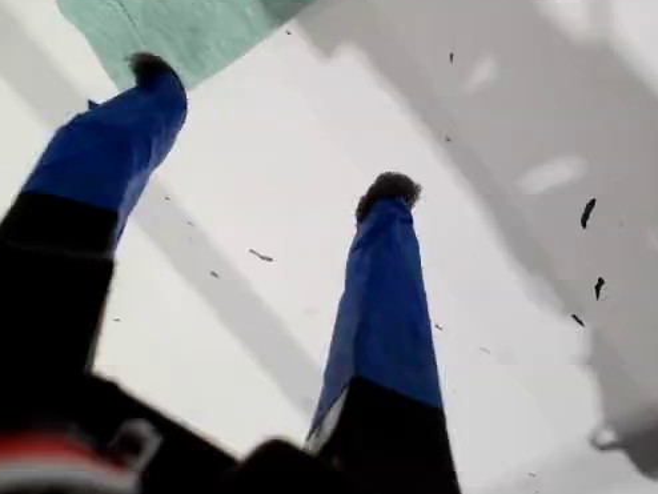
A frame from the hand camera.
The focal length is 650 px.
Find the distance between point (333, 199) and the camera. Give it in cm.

Around 22.4 cm.

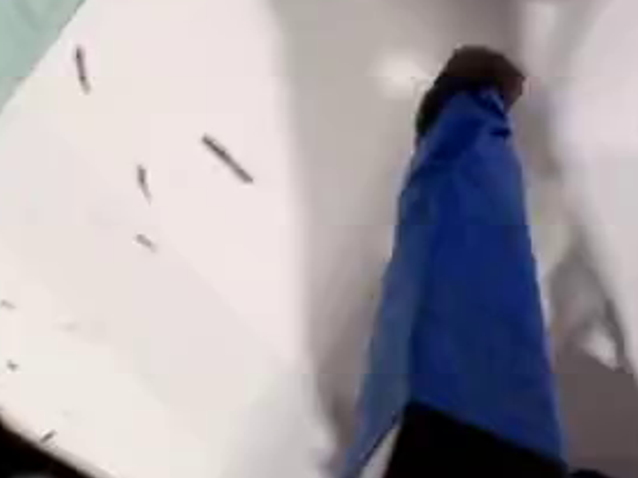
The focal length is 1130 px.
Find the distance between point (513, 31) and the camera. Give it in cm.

Around 21.5 cm.

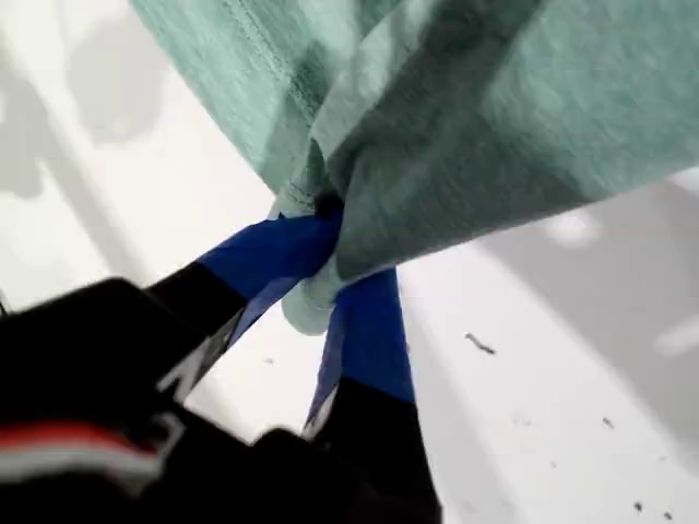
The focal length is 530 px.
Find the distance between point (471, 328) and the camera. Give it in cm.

Around 17.9 cm.

